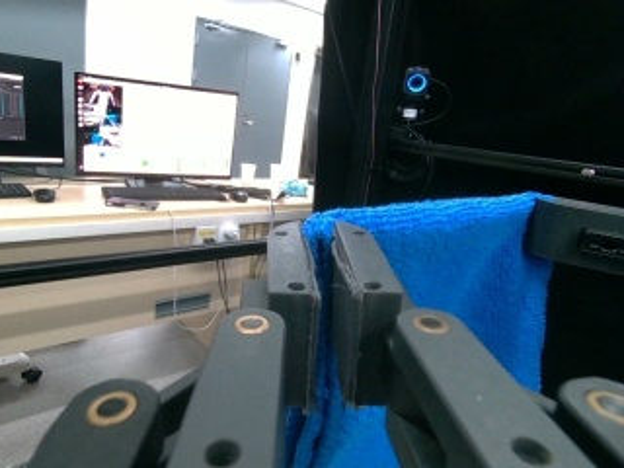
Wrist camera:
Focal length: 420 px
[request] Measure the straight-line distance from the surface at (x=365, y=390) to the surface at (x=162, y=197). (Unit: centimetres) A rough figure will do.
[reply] Approximately 152 centimetres.
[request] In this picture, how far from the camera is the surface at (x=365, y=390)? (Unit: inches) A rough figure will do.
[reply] Roughly 3 inches.
